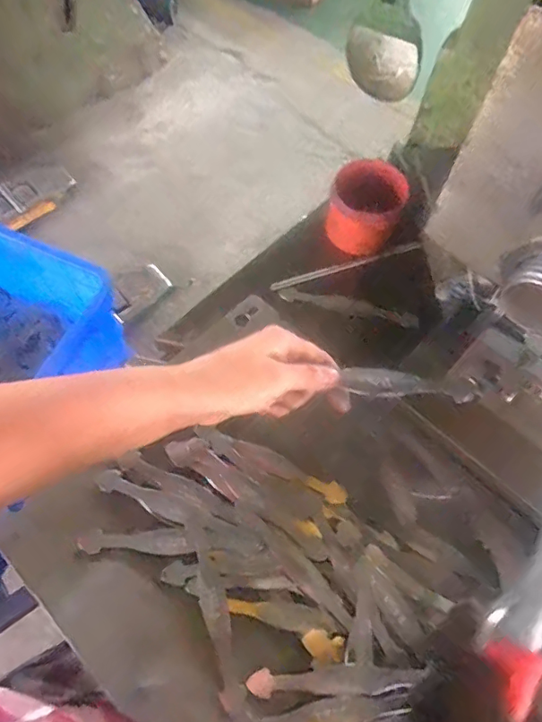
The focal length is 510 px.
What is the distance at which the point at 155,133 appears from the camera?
1.742 m

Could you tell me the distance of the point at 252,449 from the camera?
0.461m

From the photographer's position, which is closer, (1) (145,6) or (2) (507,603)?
(2) (507,603)

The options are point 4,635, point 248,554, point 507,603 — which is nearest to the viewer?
point 507,603

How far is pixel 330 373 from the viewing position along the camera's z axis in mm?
370

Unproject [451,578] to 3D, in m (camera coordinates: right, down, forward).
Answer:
(0.152, 0.183, 0.433)

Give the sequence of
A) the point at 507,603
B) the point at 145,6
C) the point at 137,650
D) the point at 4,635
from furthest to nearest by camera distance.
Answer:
the point at 145,6, the point at 4,635, the point at 137,650, the point at 507,603

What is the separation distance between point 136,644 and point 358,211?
0.445 metres

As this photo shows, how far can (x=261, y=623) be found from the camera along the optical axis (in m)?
0.395

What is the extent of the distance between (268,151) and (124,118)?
0.491 meters

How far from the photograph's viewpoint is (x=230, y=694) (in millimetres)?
369

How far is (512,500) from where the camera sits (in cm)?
43.3

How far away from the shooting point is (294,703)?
371 mm

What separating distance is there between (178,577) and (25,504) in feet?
0.460

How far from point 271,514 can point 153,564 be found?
104 mm

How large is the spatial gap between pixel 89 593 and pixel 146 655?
0.063m

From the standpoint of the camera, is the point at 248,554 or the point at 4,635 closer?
the point at 248,554

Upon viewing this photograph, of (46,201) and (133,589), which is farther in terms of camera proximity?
(46,201)

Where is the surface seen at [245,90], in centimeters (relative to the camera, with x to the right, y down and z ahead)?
(-9.2, -95.6, 178.8)

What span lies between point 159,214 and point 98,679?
182.9 cm

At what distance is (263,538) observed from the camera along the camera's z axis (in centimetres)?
42.4

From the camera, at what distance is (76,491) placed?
43.3cm

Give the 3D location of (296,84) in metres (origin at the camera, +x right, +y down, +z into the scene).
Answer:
(0.090, -0.963, 1.768)
